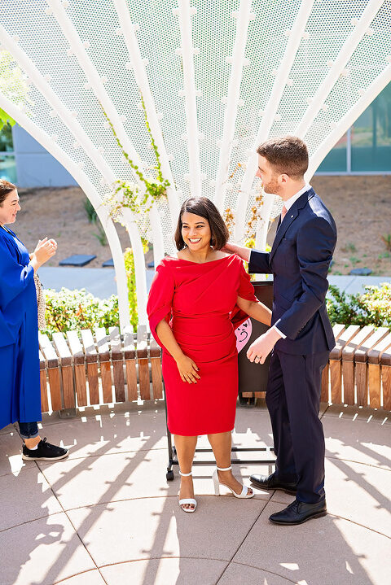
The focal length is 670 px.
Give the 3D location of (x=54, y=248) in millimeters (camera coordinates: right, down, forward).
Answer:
(-916, -287, 4387)

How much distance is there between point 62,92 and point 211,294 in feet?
8.22

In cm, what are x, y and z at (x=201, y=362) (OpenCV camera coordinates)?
(3, 39, 374)

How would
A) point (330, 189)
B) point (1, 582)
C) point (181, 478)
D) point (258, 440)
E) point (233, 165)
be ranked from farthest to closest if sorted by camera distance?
point (330, 189) → point (233, 165) → point (258, 440) → point (181, 478) → point (1, 582)

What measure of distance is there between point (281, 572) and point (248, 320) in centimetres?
147

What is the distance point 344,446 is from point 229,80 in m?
2.80

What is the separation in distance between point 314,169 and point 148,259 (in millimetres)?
7966

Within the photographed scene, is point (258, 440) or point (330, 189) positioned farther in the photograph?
point (330, 189)

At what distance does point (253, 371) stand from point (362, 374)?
1.02 meters

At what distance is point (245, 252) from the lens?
396cm

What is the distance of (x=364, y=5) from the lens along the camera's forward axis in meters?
4.66

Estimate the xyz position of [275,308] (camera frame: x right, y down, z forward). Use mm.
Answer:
(438, 89, 3674)

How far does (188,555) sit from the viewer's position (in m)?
3.40

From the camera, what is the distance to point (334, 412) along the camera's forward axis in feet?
16.8

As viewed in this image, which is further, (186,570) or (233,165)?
(233,165)

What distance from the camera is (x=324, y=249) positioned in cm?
335

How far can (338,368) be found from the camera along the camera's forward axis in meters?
5.02

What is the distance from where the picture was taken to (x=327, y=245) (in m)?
3.36

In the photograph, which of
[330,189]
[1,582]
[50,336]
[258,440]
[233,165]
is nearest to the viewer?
[1,582]

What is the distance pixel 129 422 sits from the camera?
5.06 m

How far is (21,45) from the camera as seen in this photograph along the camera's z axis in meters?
4.97

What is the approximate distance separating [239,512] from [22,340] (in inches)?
69.0

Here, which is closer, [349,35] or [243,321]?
[243,321]
